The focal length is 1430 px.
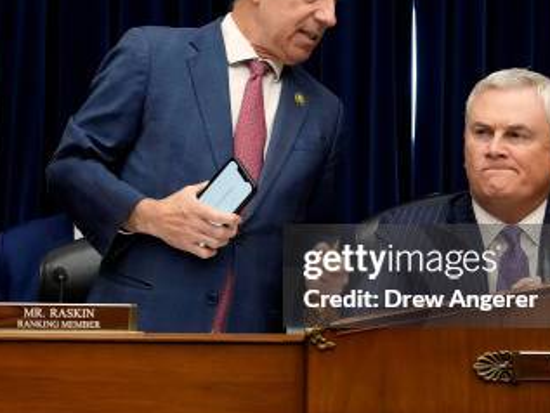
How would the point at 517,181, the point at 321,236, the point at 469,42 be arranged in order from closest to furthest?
the point at 321,236 < the point at 517,181 < the point at 469,42

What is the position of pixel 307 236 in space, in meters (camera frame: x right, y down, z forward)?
(0.04, 0.04, 1.87)

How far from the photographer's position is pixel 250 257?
264 centimetres

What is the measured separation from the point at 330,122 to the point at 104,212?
0.53m

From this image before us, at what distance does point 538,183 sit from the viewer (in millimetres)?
2473

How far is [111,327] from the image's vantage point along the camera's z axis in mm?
1998

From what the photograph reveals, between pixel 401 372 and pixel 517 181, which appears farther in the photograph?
pixel 517 181

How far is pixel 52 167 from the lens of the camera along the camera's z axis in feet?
8.53

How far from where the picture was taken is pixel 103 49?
17.1 ft

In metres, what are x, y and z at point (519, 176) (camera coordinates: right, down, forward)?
(0.41, -0.05, 2.46)

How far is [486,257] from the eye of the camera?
6.04ft

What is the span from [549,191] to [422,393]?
2.35 feet

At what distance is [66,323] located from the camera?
199cm

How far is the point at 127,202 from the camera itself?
2.46 meters

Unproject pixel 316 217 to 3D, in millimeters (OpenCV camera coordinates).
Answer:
(81, 22, 2791)

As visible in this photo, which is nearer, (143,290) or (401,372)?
(401,372)

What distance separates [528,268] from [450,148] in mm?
3541

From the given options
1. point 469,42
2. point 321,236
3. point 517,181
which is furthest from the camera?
point 469,42

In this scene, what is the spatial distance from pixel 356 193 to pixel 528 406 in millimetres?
3498

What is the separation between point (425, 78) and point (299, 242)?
3554 millimetres

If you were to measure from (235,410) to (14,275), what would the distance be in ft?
9.16

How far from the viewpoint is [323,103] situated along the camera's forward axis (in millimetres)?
2781
